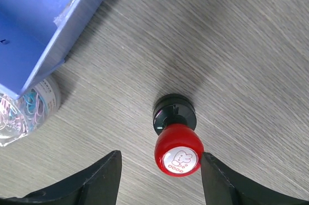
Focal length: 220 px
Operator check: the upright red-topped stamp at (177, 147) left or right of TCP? right
